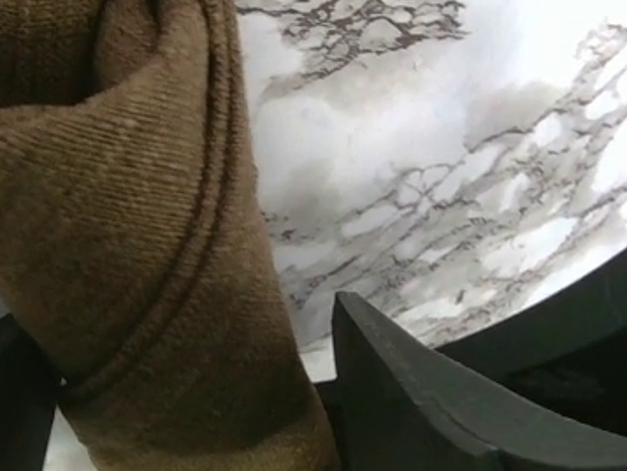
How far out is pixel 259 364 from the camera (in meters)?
0.14

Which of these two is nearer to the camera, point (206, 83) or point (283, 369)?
point (206, 83)

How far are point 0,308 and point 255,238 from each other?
0.06 m

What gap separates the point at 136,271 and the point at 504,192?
7.56 inches

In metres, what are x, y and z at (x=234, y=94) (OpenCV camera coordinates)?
(-0.013, -0.024, 0.114)

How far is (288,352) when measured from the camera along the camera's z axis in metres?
0.14

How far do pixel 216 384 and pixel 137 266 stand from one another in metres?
0.03

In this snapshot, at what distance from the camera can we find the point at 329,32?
16.6 centimetres

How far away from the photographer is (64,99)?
0.11 meters

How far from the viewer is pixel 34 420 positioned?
11.8cm

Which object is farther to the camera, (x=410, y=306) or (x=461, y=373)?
(x=410, y=306)

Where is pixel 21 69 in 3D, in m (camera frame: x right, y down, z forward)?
(-0.046, -0.027, 0.104)

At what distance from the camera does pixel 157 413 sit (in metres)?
0.13

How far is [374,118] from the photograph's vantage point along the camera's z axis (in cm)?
19.4

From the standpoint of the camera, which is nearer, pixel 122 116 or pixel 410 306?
pixel 122 116

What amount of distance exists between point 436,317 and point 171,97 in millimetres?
203

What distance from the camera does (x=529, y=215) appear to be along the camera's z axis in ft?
0.98

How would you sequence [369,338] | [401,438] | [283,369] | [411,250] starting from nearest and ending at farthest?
[401,438]
[369,338]
[283,369]
[411,250]

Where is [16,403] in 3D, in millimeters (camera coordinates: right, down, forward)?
(-49, 28, 108)

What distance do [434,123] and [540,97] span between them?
6.0 cm

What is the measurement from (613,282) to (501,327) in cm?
2.7

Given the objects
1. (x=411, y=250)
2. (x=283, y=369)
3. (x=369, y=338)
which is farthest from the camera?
(x=411, y=250)

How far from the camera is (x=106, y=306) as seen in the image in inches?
4.36
